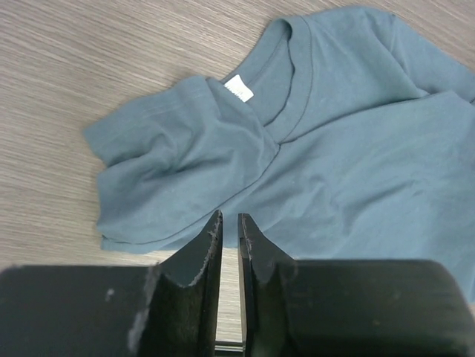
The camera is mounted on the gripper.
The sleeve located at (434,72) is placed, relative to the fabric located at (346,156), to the right in this shot.
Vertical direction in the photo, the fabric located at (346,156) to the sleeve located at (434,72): up.
